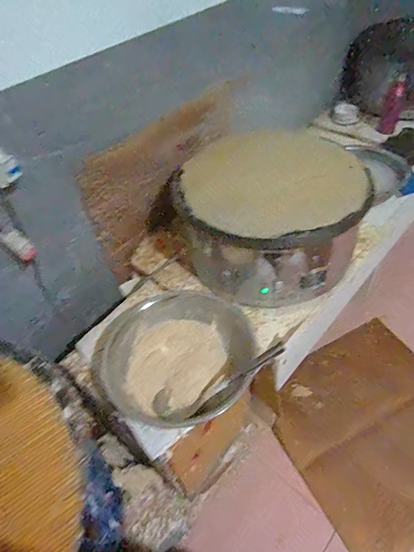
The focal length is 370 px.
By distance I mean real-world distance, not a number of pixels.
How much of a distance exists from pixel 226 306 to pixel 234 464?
0.714 metres

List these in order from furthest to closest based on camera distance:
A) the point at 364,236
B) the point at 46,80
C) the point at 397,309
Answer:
the point at 397,309 > the point at 364,236 > the point at 46,80

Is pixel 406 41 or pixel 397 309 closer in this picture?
pixel 406 41

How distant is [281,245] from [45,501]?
2.318 feet

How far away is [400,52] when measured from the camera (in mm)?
1598

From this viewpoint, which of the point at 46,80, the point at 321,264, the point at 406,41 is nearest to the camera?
the point at 46,80

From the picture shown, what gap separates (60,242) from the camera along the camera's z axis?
1126mm

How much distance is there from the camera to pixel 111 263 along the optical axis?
1288mm

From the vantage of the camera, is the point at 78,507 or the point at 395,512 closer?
the point at 78,507

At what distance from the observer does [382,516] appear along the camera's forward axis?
1.213 m

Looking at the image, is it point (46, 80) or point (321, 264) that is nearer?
point (46, 80)

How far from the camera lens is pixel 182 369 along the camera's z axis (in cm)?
98.9

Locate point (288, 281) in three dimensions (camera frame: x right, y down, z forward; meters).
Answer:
(0.224, 0.015, 1.014)

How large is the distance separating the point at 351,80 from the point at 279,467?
168.1 cm

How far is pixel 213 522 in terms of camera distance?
127.4 cm

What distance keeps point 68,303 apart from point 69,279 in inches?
3.54

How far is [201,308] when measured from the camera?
42.48 inches

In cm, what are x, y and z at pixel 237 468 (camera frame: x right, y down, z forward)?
(11.6, 72.6, 140.1)

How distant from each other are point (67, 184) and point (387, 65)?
1481 mm

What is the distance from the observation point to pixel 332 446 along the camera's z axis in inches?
55.07

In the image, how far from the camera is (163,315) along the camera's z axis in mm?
1080

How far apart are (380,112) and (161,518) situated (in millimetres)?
1802

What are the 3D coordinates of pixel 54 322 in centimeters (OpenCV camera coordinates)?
(-50.9, 15.4, 123.5)
